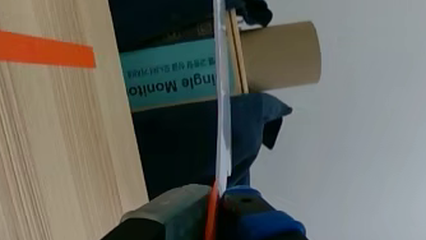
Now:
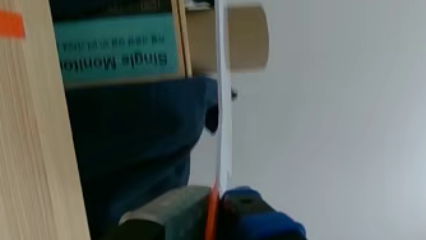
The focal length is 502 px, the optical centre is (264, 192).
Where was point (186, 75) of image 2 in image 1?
[243, 93]
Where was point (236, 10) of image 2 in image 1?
[286, 29]
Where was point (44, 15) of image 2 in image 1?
[111, 46]
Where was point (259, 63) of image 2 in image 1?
[312, 77]
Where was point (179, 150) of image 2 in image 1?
[238, 165]
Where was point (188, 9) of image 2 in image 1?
[241, 30]
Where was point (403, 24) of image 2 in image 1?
out of view
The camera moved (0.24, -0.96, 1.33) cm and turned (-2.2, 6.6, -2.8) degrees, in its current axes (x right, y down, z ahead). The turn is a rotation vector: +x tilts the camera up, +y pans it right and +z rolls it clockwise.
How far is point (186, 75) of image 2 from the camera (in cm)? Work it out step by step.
In image 1: (243, 93)
Lens distortion: small
Corrected for the turn = (243, 93) rotated by (2.2, -6.6, 2.8) degrees = (190, 69)
Parallax in y = 69 - 75 = -6 px, too small to triangulate
Estimated depth: about 56.2 cm
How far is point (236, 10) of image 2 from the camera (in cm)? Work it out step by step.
In image 1: (286, 29)
Lens distortion: small
Corrected for the turn = (286, 29) rotated by (2.2, -6.6, 2.8) degrees = (237, 7)
Parallax in y = 7 - 10 = -3 px, too small to triangulate
Estimated depth: about 59.3 cm
